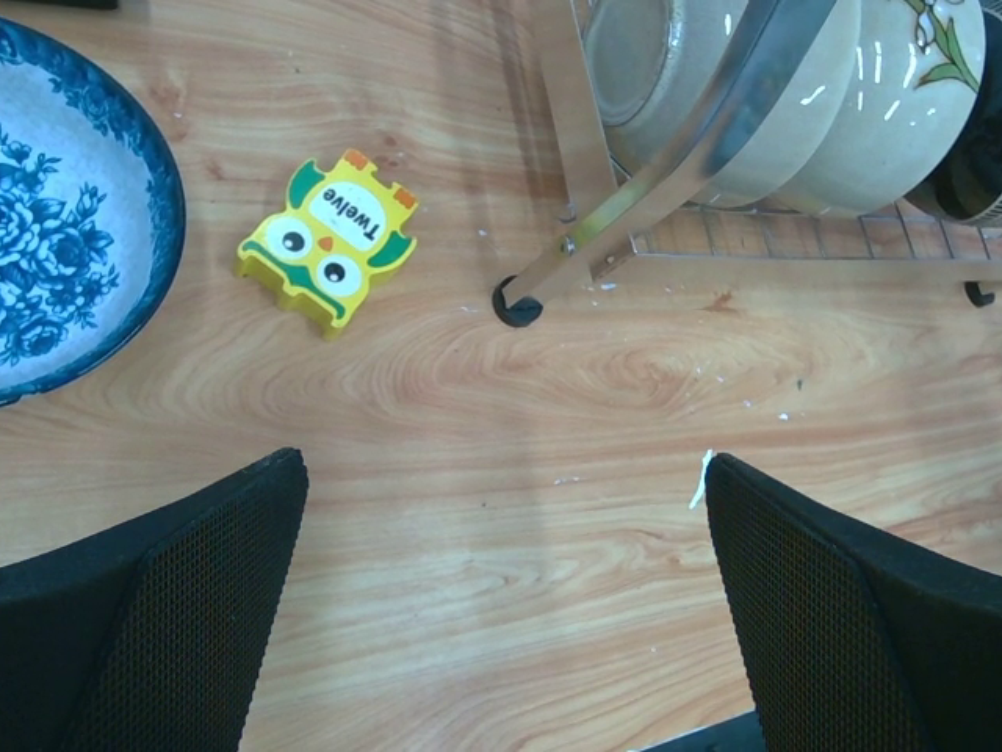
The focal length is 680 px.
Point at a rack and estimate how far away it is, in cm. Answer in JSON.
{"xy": [872, 254], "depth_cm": 44.0}
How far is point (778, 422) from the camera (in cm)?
36.8
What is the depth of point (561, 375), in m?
0.315
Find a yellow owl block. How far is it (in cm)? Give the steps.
Location: (324, 249)
Edge pixels: (280, 306), (379, 180)
Span in pixels = sqrt((379 - 280)**2 + (306 - 180)**2) = 160 px
Real span ~ 6.6 cm
Distance = focal length * real span / span in pixels = 680 * 6.6 / 160 = 28.1 cm
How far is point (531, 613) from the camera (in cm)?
28.0
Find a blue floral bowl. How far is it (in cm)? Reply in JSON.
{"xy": [7, 191], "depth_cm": 22.2}
